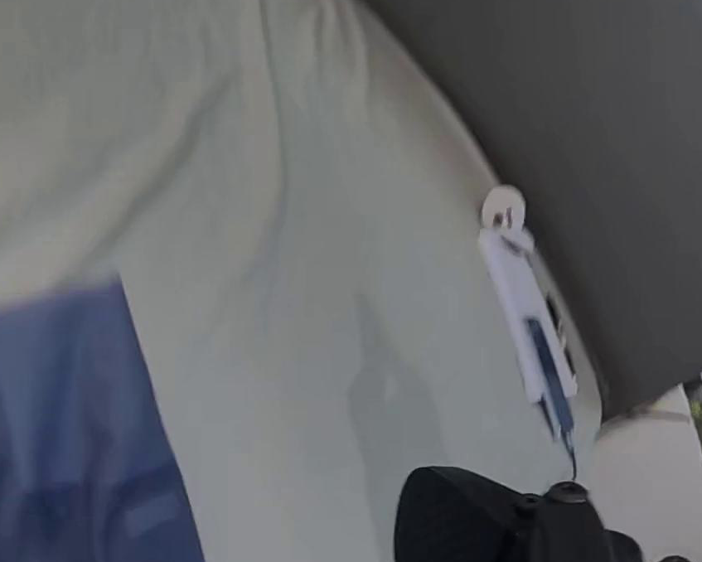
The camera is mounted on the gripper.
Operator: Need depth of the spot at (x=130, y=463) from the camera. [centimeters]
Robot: 19.0 centimeters
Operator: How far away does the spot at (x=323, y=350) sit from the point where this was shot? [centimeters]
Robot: 31.9 centimeters
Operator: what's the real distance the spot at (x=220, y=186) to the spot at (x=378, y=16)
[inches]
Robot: 29.5 inches
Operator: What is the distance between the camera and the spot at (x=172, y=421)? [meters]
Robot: 0.219 meters
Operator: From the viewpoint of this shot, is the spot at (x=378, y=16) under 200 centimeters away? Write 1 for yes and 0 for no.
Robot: 1
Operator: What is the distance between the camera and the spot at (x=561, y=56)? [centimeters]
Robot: 68.6 centimeters
